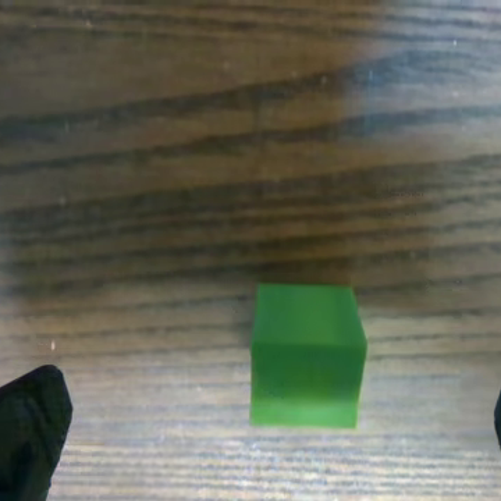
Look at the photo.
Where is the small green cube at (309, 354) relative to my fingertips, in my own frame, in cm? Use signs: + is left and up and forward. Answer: -0.6, 0.7, 0.6
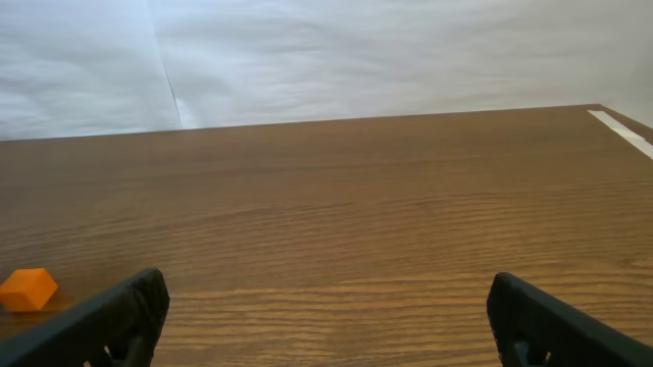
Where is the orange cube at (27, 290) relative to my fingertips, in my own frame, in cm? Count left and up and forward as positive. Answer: 26.3, -14.3, 13.4
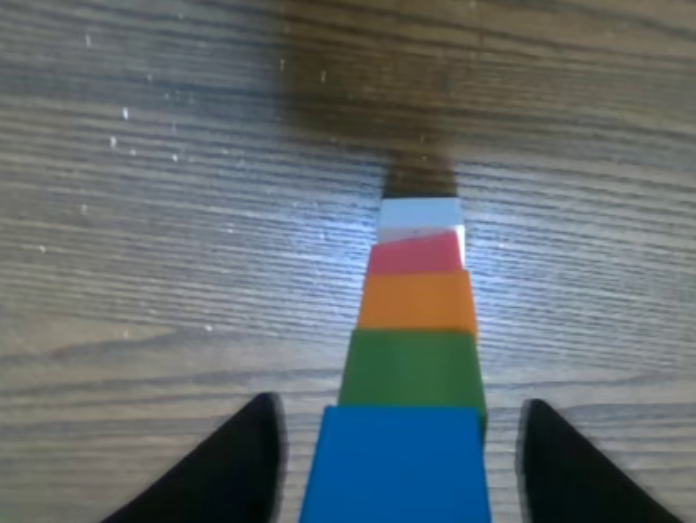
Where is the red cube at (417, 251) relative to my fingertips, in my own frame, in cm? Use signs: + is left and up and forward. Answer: -0.4, 0.4, 5.9
